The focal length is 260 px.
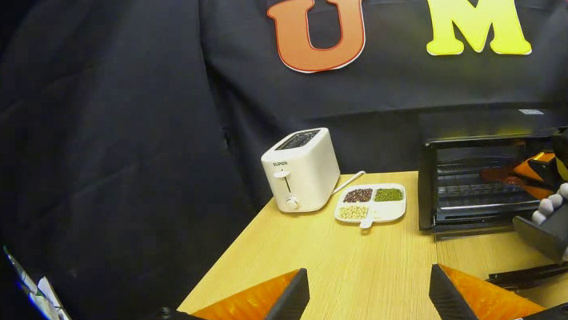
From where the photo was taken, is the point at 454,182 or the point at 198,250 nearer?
the point at 454,182

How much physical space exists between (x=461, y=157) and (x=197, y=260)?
2.791 feet

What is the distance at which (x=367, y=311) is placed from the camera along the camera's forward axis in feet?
0.915

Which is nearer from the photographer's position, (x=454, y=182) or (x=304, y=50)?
(x=454, y=182)

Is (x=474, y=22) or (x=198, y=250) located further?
(x=198, y=250)

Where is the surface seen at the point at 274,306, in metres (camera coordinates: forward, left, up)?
(0.101, 0.011, -0.076)

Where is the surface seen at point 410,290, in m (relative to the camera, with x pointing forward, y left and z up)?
(0.286, -0.162, -0.215)

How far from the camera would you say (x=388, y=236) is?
1.367ft

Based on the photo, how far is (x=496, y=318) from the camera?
2.18 inches

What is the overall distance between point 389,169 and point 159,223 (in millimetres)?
706

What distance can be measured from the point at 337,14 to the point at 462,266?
0.744 metres

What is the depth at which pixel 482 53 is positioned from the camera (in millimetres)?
477

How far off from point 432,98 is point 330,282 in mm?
579

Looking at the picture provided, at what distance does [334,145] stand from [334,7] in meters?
0.466

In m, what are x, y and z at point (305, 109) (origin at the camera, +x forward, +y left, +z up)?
(0.731, -0.057, 0.167)

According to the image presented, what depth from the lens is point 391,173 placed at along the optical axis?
649 mm

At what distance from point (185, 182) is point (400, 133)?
64.6 cm

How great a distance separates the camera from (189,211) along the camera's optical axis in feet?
2.423

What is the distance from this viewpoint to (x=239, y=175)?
2.859ft

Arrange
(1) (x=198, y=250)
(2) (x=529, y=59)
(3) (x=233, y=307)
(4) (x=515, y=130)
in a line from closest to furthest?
(3) (x=233, y=307), (4) (x=515, y=130), (2) (x=529, y=59), (1) (x=198, y=250)

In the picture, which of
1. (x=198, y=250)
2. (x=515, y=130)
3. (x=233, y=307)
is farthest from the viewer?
(x=198, y=250)

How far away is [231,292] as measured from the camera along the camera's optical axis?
38.3 centimetres

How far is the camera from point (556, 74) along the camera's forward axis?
376 millimetres
